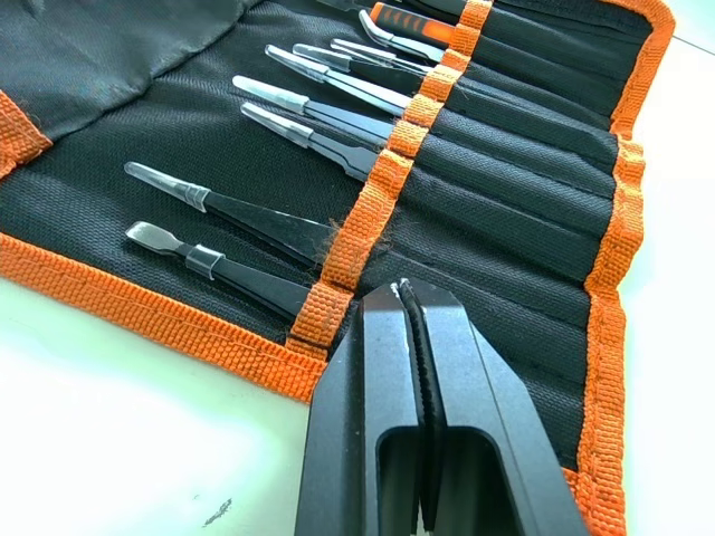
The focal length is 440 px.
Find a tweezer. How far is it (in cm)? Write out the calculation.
Position in the image: (284, 296)
Edge pixels: (135, 223), (302, 305)
Apparent size = sqrt((302 - 135)**2 + (305 - 223)**2) = 186 px
True size ~ 4.8 cm
Distance from the camera = focal length * true size / apparent size = 440 * 4.8 / 186 = 11.4 cm
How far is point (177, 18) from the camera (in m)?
0.154
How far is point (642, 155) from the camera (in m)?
0.143
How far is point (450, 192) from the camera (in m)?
0.126
